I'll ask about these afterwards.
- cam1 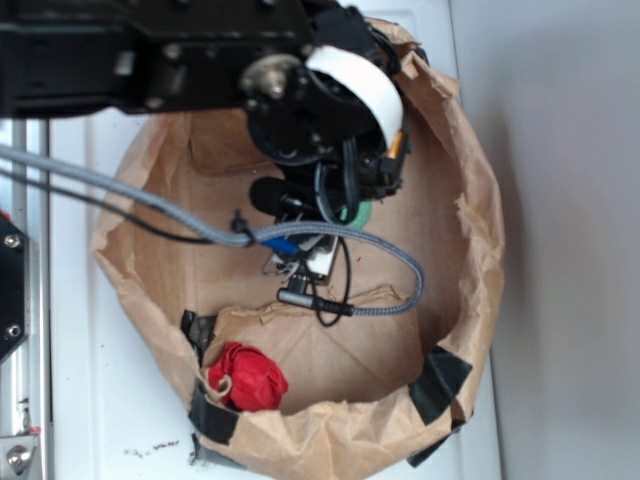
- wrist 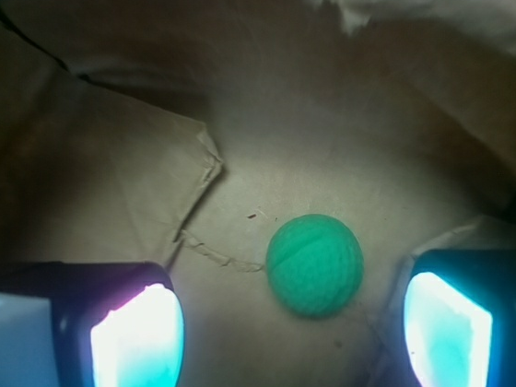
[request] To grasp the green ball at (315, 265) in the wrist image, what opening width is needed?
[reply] approximately 4.5 centimetres
